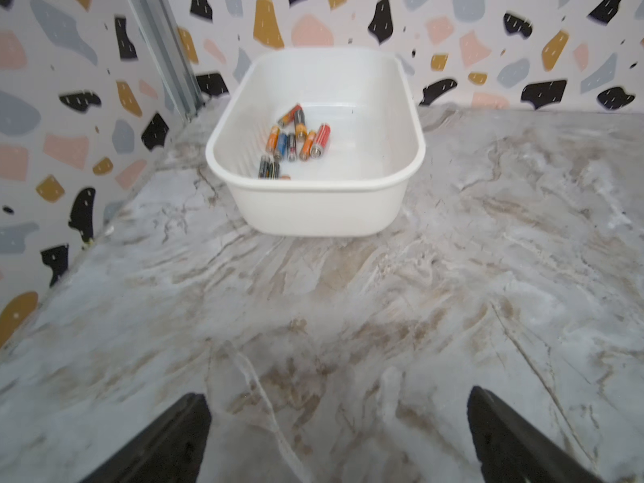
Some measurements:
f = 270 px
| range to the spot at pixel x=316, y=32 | 37cm. |
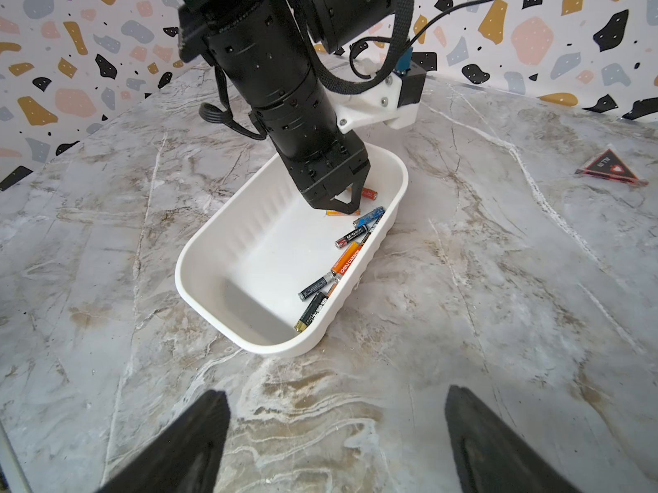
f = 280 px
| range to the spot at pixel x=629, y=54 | 36cm. |
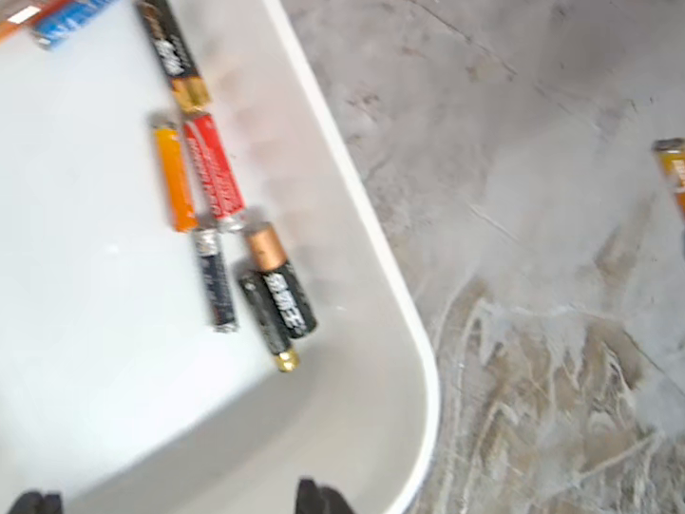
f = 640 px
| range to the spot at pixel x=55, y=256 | 25cm. |
